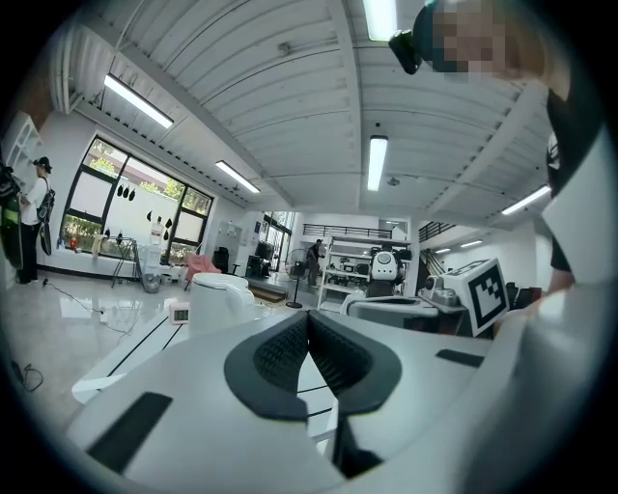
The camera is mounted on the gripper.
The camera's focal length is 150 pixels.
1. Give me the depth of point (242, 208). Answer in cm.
480.1
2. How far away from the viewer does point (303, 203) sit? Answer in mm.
4220
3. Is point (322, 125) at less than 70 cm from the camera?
No.
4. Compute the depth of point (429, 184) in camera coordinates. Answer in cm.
225.0
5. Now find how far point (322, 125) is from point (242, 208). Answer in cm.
402.1
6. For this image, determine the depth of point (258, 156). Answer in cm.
243.4
